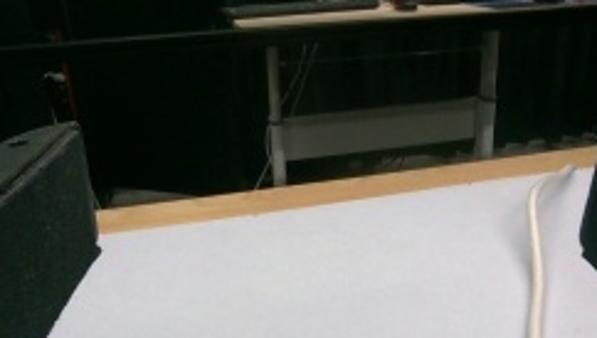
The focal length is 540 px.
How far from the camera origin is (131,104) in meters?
2.124

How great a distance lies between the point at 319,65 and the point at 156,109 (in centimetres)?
67.5

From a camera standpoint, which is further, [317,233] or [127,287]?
[317,233]

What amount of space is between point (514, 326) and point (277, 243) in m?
0.182

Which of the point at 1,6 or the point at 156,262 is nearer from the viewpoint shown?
the point at 156,262

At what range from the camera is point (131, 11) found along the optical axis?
6.464 feet

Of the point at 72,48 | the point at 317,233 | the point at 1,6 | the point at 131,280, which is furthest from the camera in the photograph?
the point at 1,6

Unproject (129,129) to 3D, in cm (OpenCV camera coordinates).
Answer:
(-68.1, -15.9, 215.9)

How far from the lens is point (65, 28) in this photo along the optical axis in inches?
78.16

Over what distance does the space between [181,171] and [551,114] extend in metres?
1.695

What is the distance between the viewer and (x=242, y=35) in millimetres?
1179

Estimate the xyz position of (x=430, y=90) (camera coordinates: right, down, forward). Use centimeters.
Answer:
(55.6, -33.2, 225.8)

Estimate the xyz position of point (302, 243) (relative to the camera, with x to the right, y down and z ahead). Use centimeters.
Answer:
(0.3, 5.7, 41.5)

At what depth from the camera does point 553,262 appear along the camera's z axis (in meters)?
0.367

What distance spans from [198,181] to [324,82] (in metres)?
0.658

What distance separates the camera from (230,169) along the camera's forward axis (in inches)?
86.70

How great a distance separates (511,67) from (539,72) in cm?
13.6

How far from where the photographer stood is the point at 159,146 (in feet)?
7.160

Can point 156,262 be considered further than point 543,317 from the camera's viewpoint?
Yes

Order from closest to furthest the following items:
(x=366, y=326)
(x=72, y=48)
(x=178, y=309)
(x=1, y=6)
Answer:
(x=366, y=326) < (x=178, y=309) < (x=72, y=48) < (x=1, y=6)

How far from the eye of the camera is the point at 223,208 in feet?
1.738

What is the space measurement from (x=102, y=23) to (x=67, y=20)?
13.1 centimetres

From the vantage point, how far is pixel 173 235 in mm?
438
